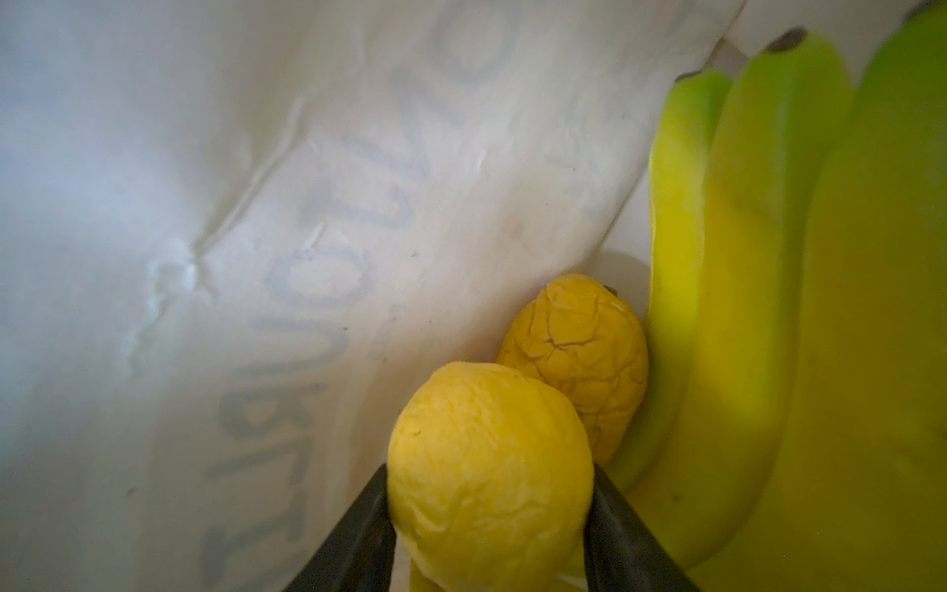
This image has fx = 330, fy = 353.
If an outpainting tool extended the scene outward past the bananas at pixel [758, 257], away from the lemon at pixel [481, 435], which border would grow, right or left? right
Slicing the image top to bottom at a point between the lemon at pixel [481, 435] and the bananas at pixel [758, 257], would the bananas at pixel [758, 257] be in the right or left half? right
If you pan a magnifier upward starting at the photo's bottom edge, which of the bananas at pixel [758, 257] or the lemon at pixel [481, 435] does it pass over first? the lemon
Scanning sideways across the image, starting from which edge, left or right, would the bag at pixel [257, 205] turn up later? right
